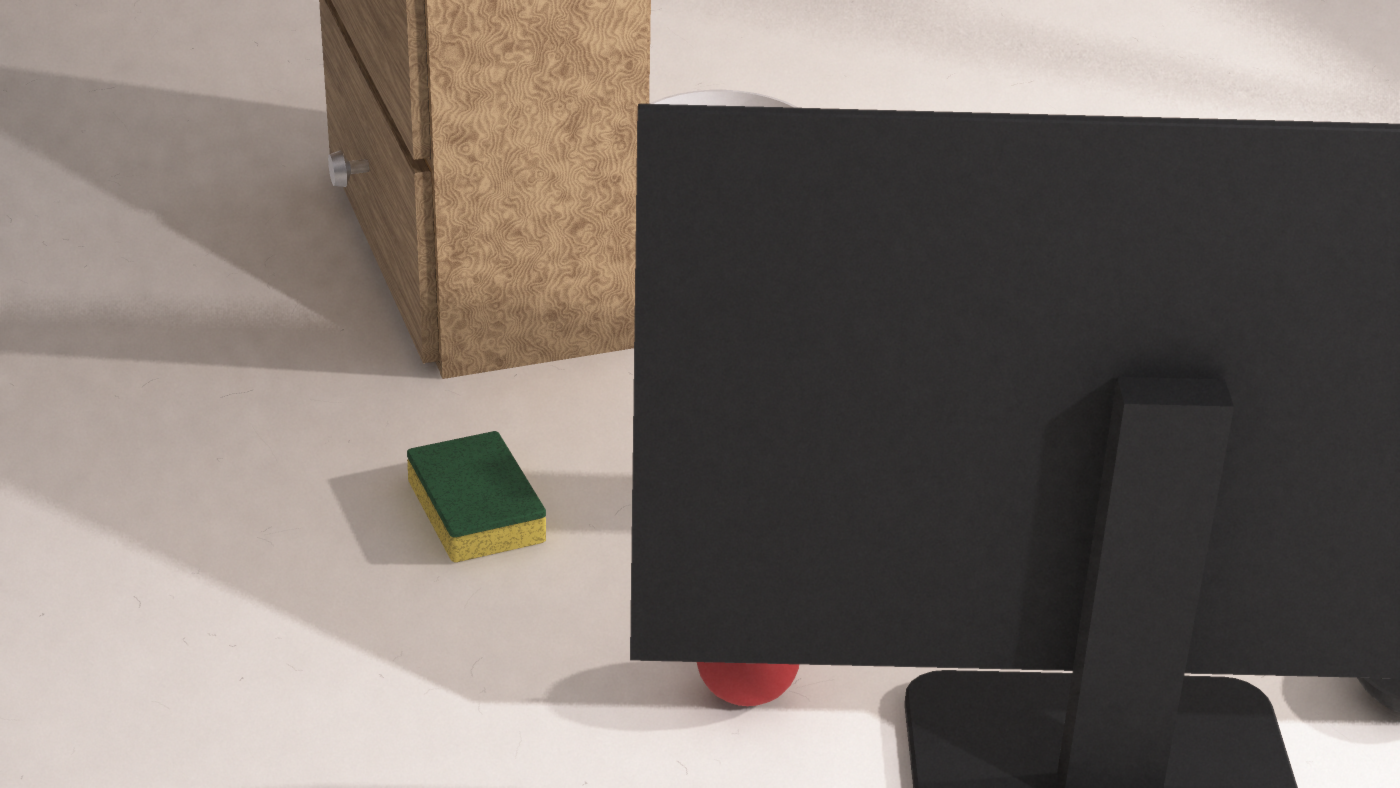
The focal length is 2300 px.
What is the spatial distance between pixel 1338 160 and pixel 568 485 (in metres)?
0.627

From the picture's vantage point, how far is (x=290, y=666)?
1.390 m

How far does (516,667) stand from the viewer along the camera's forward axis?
1395 millimetres

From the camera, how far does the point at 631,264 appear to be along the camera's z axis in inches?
65.47

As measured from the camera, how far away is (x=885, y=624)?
125.8 cm

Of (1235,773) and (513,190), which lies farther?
(513,190)

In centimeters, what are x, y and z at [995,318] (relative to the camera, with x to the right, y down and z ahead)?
(14.8, -3.8, 115.1)

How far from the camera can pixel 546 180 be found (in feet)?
5.255

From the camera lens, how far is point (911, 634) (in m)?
1.262

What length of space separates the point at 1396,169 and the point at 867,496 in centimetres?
31.4

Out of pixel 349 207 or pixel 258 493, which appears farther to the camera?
pixel 349 207

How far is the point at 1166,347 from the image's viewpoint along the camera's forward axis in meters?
1.160

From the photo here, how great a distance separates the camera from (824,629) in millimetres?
1261

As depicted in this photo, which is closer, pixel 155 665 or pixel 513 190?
pixel 155 665

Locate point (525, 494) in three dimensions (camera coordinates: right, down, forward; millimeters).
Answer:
(-114, 66, 1499)

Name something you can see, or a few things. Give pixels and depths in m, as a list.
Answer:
- sponge (476, 496): 1.496 m

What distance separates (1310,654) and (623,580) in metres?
0.436

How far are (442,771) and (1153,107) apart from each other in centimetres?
104.7
